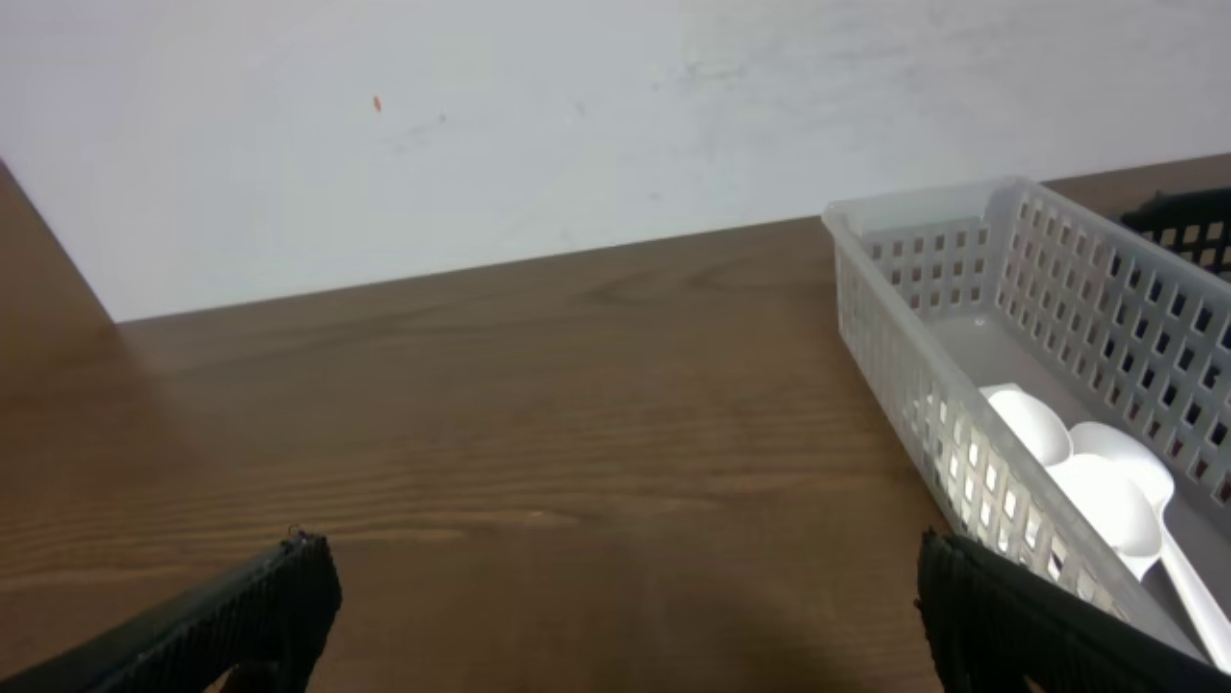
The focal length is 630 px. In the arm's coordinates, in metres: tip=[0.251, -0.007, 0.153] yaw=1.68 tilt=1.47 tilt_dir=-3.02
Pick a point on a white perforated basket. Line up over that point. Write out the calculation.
White perforated basket: at (1003, 289)
Where the gripper would land: below the picture
Offset right in the picture: about 0.232 m
Offset up in the picture: about 0.299 m
Picture right, in the arm's axes = (cos(yaw), sin(yaw)) = (cos(1.68), sin(1.68)) = (-0.109, 0.994)
Picture up, in the arm's axes = (-sin(yaw), cos(yaw)) = (-0.994, -0.109)
Move = offset right * picture right + offset up * picture up = 0.232 * (-0.109, 0.994) + 0.299 * (-0.994, -0.109) = (-0.322, 0.198) m
Target = tip + move = (0.251, -0.007) + (-0.322, 0.198) = (-0.071, 0.191) m
Distance to move = sqrt((-0.322)^2 + 0.198^2) = 0.378 m
Lined up before moving (within 0.02 m)? 0.378 >= 0.02, so no
